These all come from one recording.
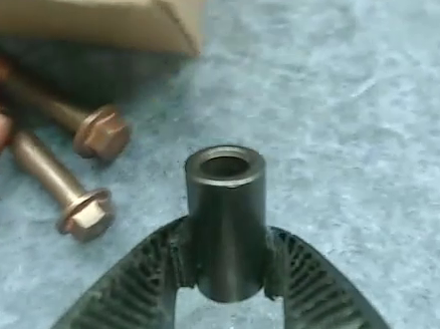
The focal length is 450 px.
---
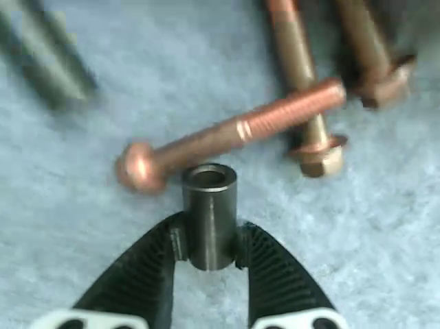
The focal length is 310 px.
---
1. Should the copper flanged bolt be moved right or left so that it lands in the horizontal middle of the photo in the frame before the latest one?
right
